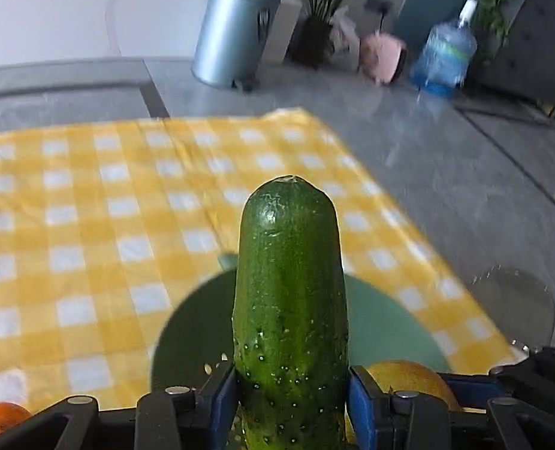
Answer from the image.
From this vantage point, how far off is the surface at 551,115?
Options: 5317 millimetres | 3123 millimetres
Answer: 3123 millimetres
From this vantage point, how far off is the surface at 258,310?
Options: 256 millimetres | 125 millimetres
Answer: 125 millimetres
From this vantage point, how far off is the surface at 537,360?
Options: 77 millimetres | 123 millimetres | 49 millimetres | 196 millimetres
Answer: 196 millimetres
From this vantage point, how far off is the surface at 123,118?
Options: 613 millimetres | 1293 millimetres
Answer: 1293 millimetres
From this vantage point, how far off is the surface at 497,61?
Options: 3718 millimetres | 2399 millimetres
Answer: 2399 millimetres
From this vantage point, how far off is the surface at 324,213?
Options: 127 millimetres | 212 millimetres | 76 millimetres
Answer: 127 millimetres
